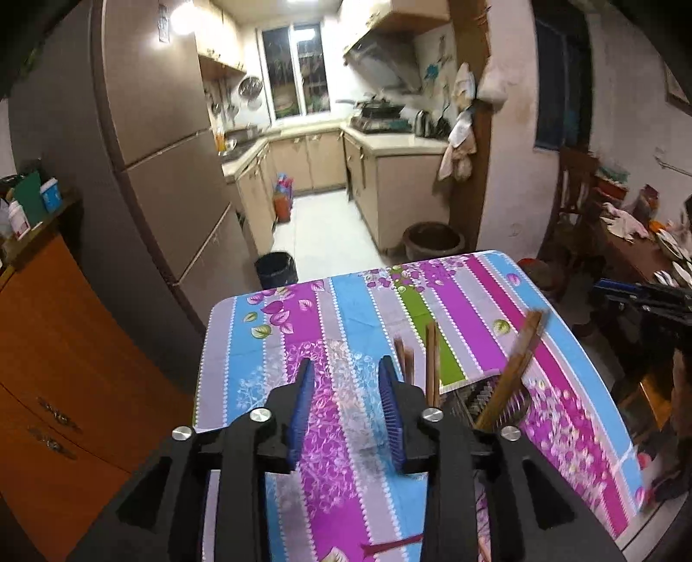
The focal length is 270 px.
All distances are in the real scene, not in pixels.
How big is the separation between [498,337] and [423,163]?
4.328ft

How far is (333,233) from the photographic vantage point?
2.259 m

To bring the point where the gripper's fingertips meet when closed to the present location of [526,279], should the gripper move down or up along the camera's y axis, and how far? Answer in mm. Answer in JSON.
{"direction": "up", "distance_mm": 74}

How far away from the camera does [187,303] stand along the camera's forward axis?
2.288ft

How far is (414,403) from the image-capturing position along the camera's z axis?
0.085 metres

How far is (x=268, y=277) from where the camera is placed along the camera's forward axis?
4.759 feet

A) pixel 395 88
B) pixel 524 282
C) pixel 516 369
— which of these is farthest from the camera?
pixel 395 88

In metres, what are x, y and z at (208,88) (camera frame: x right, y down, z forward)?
(-1.420, -2.137, 1.861)

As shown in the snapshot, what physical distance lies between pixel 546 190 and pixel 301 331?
181.9 cm

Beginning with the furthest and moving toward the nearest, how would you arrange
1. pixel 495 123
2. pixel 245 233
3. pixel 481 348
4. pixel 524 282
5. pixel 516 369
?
pixel 245 233 → pixel 495 123 → pixel 524 282 → pixel 481 348 → pixel 516 369

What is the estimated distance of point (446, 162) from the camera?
130.7 cm

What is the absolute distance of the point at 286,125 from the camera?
2.714 meters

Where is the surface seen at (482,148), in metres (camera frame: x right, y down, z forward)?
(0.740, -0.788, 1.138)

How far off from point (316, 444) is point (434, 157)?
1.599 meters

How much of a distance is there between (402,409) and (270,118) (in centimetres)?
344.7

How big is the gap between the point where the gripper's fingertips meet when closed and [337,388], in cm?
31.4

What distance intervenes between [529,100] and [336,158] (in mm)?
2133

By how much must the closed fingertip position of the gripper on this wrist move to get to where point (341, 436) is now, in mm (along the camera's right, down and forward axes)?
(-5, 178, 229)

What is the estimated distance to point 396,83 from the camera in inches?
67.37

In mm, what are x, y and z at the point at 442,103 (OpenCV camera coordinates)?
(653, -1288, 1360)

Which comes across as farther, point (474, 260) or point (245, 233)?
point (245, 233)

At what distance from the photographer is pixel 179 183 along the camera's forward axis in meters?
0.638

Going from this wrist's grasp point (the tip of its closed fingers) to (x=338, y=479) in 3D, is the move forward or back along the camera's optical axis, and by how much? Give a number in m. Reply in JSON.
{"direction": "forward", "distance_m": 0.180}

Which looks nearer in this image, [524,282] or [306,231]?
[524,282]

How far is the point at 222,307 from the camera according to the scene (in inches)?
23.08

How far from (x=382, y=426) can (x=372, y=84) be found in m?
3.278

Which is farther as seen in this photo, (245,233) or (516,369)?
(245,233)
